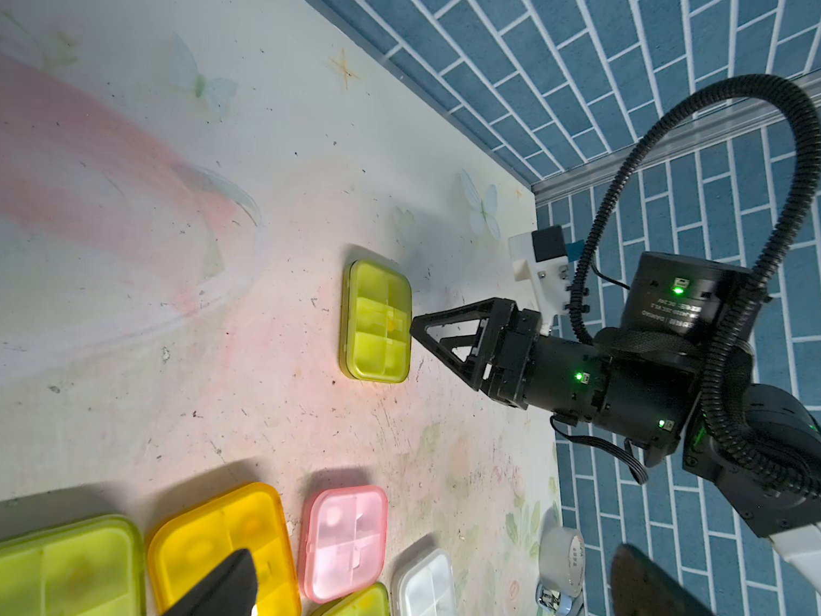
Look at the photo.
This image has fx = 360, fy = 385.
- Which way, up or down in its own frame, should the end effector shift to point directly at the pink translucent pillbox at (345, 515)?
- down
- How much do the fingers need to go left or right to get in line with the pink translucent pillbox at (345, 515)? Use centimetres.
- left by 6.6 cm
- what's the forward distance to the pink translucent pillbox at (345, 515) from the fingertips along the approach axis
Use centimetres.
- 13.1 cm
